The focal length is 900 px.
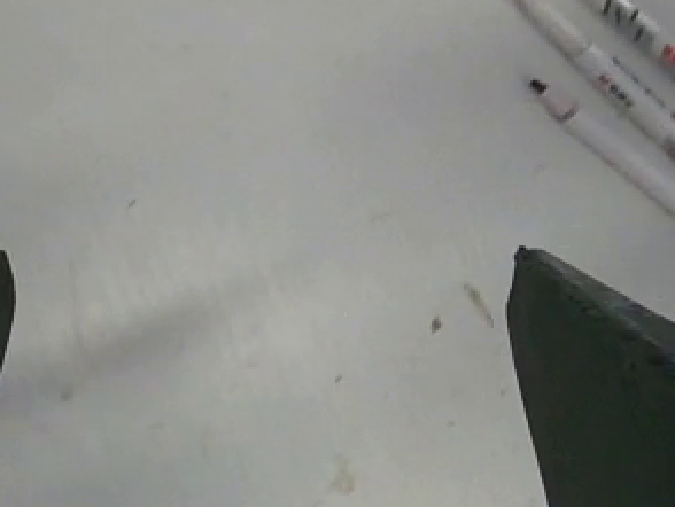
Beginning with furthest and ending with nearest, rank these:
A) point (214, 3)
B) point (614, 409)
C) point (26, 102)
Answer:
point (214, 3)
point (26, 102)
point (614, 409)

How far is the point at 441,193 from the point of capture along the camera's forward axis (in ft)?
0.930

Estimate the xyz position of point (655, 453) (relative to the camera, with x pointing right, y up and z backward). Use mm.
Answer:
(33, -21, -100)

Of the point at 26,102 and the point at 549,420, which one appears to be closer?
the point at 549,420

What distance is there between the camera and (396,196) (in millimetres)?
277

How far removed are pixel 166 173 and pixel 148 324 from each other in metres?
0.043

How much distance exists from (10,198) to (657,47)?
0.220 m

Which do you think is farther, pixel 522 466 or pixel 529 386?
pixel 522 466

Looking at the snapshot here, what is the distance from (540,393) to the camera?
0.139 meters

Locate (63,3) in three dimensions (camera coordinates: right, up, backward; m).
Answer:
(-0.078, 0.071, -0.244)

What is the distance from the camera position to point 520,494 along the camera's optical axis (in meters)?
0.283

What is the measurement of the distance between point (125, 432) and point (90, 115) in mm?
87

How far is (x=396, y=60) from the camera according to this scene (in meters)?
0.282

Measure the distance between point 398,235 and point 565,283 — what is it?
148 millimetres

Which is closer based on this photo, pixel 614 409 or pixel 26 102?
pixel 614 409

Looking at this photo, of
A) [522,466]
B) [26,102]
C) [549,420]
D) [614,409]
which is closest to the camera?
[614,409]

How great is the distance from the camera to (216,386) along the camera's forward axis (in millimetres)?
251

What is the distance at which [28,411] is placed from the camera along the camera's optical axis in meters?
0.232

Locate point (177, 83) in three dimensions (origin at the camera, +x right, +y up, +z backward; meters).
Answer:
(-0.046, 0.049, -0.255)

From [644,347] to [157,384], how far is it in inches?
6.48

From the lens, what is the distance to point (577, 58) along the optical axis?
0.996ft

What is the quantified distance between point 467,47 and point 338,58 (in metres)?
0.046

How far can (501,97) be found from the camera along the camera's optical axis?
0.969 feet
